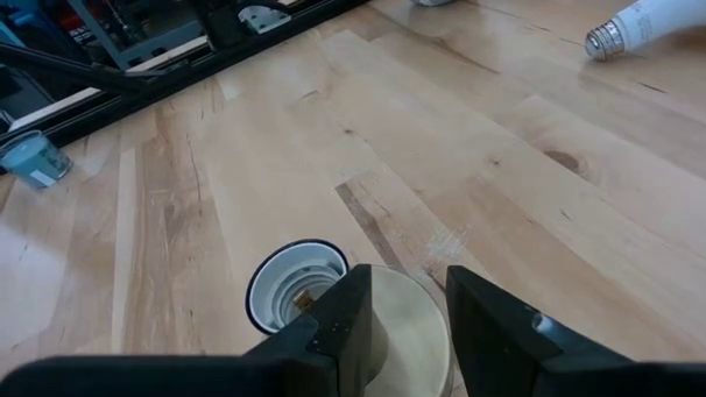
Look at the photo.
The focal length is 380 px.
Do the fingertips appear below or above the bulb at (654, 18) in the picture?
below
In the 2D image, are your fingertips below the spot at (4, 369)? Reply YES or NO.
NO
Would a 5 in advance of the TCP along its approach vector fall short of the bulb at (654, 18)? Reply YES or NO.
YES
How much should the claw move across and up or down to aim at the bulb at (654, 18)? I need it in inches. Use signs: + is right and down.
7.6, -3.6
